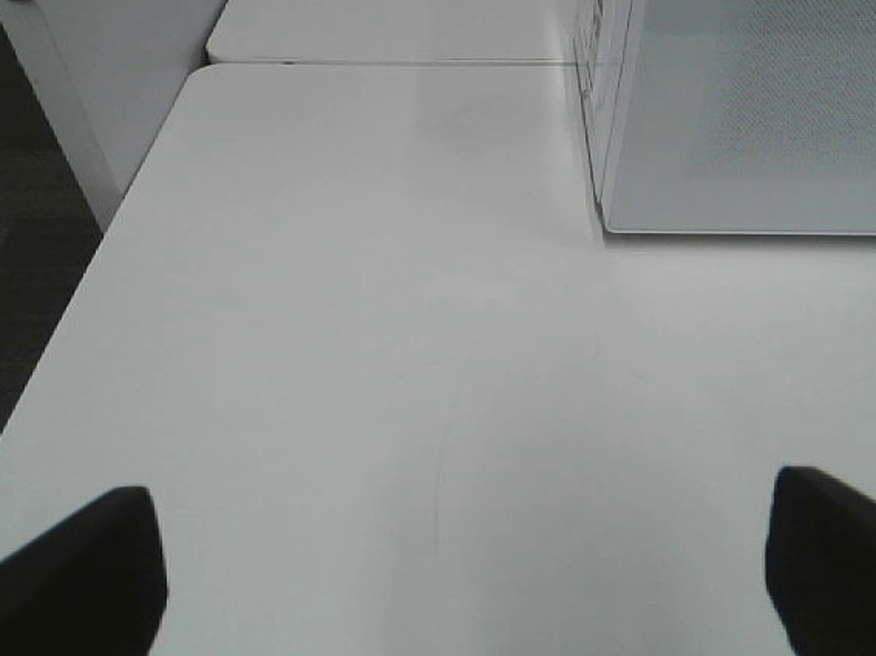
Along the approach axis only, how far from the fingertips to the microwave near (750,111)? 14 inches.
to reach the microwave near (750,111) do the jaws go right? Yes.
